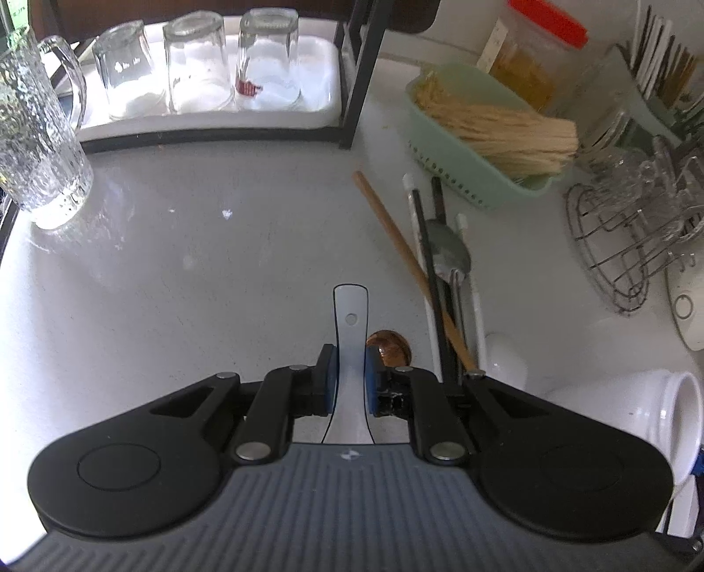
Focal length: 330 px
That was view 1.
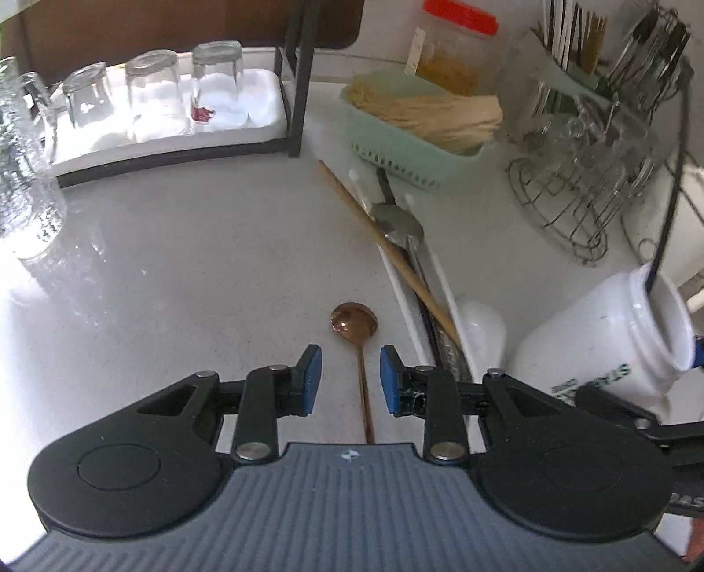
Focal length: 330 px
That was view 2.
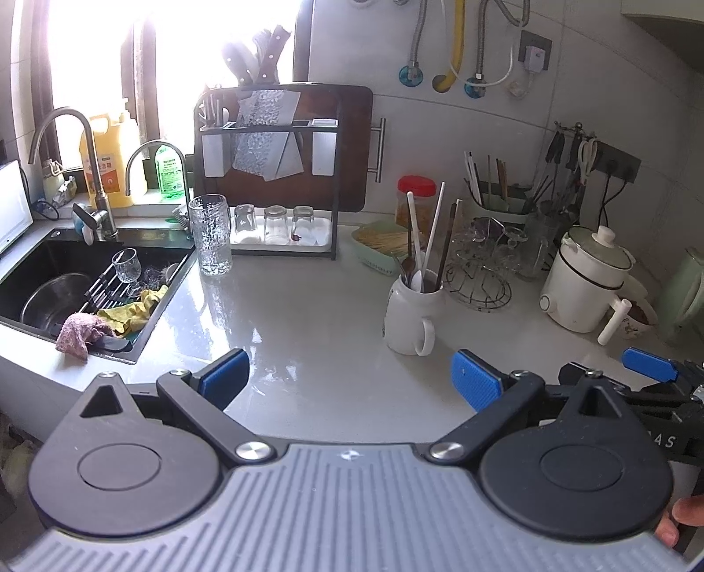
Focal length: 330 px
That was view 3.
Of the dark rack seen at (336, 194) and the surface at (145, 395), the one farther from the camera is the dark rack seen at (336, 194).
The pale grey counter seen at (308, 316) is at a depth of 59.5 centimeters.
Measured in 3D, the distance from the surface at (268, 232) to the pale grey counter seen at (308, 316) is 28.0 centimeters.
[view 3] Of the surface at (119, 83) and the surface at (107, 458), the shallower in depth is the surface at (107, 458).
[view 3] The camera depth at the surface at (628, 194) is 78.5 centimeters.
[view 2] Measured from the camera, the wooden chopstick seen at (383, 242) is 23.3 centimeters away.
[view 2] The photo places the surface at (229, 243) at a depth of 23.0 centimeters.
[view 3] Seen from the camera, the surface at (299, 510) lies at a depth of 4.3 centimeters.
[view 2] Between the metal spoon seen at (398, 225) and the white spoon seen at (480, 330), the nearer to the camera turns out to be the white spoon.
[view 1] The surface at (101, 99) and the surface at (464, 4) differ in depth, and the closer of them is the surface at (101, 99).
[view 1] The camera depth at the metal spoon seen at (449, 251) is 23.6 centimeters.
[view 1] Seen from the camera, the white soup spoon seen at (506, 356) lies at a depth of 21.0 centimeters.
